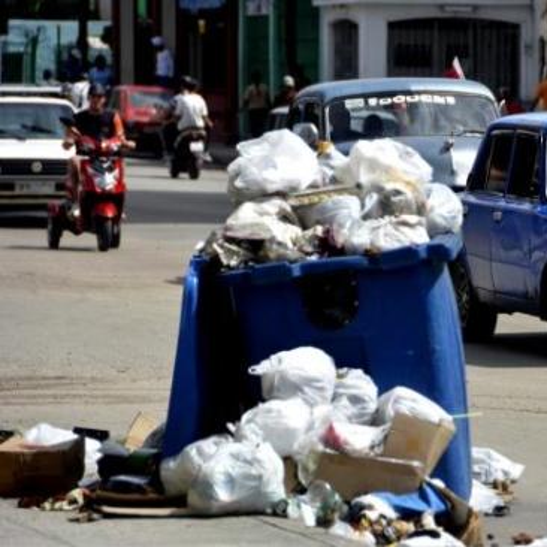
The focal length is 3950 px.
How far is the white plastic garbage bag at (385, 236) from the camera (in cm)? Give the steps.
Endpoints: (342, 241), (427, 228)
Actual size ≈ 35.2 cm
Apparent size = sqrt((427 - 342)^2 + (241 - 228)^2) = 86 px
Distance = focal length * actual size / apparent size = 3950 * 35.2 / 86 = 1616.7 cm
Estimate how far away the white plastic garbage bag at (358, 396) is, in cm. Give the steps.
Endpoints: (355, 368), (355, 423)
Actual size ≈ 21.9 cm
Apparent size = 423 - 368 = 55 px
Distance = focal length * actual size / apparent size = 3950 * 21.9 / 55 = 1572.8 cm
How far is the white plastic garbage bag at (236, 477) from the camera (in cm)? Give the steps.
Endpoints: (186, 492), (286, 492)
Actual size ≈ 38.0 cm
Apparent size = 286 - 186 = 100 px
Distance = focal length * actual size / apparent size = 3950 * 38.0 / 100 = 1501.0 cm
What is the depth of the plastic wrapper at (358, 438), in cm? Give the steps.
Endpoints: (322, 435), (382, 443)
Actual size ≈ 23.2 cm
Apparent size = sqrt((382 - 322)^2 + (443 - 435)^2) = 61 px
Distance = focal length * actual size / apparent size = 3950 * 23.2 / 61 = 1502.3 cm
